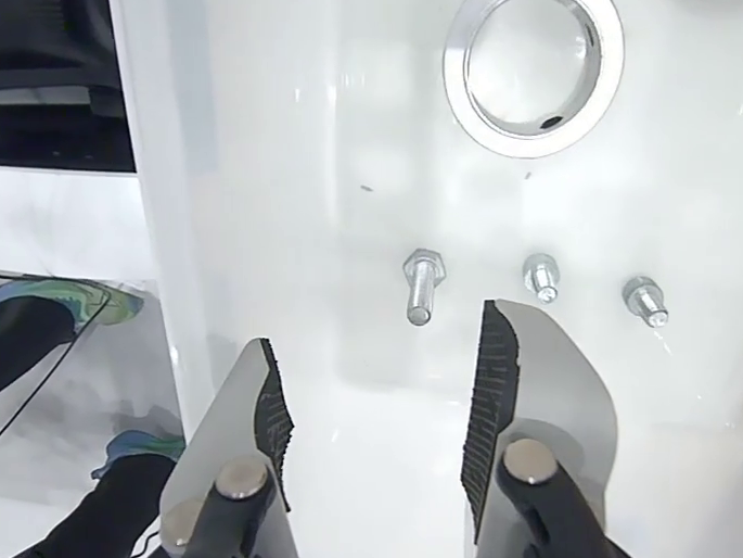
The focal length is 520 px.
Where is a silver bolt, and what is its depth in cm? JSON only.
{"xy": [422, 267], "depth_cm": 18.4}
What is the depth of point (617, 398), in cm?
21.2
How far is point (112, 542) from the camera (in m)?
0.903
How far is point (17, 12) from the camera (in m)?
0.502
